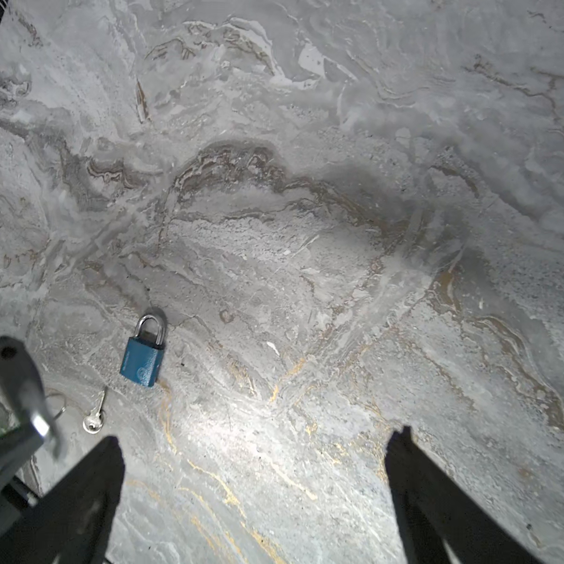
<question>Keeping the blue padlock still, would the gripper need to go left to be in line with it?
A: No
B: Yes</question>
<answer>B</answer>
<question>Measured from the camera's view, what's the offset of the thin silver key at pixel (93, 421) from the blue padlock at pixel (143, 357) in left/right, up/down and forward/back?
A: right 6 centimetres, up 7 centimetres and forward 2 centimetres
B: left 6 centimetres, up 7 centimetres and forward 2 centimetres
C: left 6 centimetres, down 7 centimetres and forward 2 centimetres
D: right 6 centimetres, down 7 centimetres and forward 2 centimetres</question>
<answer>C</answer>
